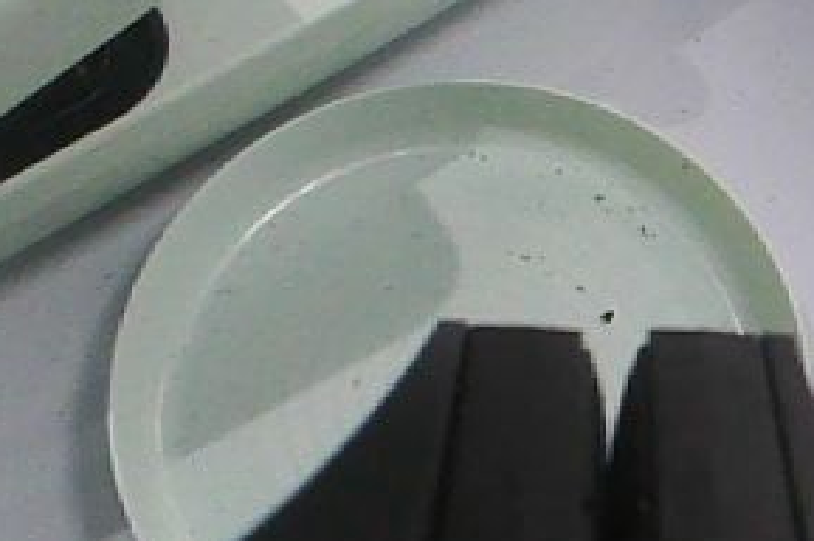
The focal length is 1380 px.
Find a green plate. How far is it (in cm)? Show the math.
Pixel: (398, 212)
Opposite edges: (112, 397), (700, 168)
Apparent size = sqrt((700 - 112)^2 + (397 - 168)^2) = 631 px
Physical size: about 17.6 cm
Distance = focal length * physical size / apparent size = 1380 * 17.6 / 631 = 38.5 cm
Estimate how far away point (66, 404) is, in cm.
37.5
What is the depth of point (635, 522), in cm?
9.1
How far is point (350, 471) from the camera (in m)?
0.09
